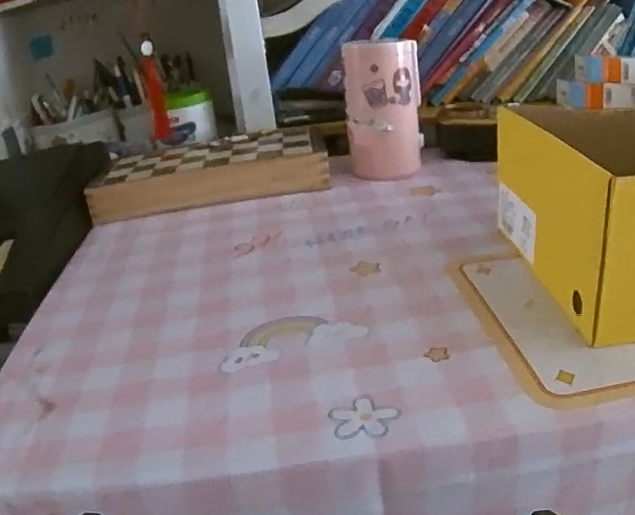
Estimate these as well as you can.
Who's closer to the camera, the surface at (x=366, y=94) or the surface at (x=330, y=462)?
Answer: surface at (x=330, y=462)
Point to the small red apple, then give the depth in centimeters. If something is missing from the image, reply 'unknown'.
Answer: unknown
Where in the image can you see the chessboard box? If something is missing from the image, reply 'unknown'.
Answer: (x=208, y=171)
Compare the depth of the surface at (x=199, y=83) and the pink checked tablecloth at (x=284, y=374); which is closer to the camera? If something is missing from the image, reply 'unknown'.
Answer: pink checked tablecloth at (x=284, y=374)
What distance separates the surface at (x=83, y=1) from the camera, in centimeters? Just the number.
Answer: 101.3
